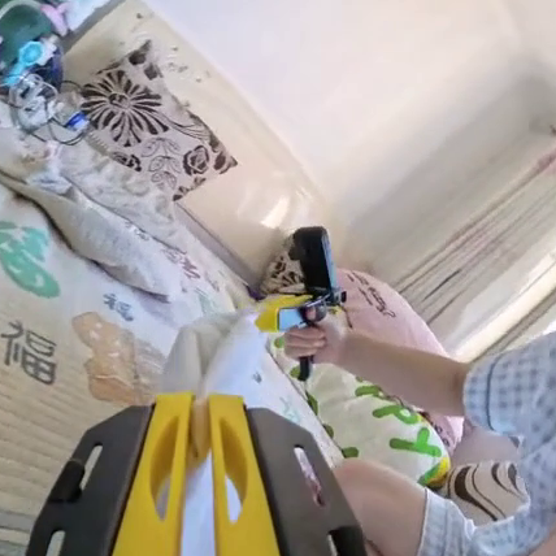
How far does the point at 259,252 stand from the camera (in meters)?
2.01

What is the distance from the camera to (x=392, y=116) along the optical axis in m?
2.04

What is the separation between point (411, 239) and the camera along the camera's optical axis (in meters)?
2.27

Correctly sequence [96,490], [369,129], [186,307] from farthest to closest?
[369,129], [186,307], [96,490]

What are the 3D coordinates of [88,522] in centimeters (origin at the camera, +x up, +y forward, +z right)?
(-5.0, 5.7, -3.9)

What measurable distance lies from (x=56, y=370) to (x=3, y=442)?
4.71 inches

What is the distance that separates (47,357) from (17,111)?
3.138ft

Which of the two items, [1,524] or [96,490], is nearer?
[96,490]

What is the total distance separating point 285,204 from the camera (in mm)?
1994

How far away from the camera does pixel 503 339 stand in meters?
1.80

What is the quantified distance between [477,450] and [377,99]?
1.79 meters

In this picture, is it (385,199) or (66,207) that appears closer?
(66,207)

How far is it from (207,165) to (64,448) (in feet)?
4.58

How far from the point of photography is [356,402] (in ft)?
3.69

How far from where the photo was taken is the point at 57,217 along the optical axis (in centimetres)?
54.3

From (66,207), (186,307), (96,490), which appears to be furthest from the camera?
(186,307)

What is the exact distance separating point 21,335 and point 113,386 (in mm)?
119

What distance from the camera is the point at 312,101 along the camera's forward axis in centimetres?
185.5

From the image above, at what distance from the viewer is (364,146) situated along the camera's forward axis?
2.06 m

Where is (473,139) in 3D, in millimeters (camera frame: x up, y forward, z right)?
(972, 2267, 1304)

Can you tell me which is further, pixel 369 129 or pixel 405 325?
pixel 369 129

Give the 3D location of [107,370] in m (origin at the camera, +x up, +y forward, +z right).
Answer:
(-0.102, 0.380, -0.198)

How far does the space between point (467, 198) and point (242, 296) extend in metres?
1.66
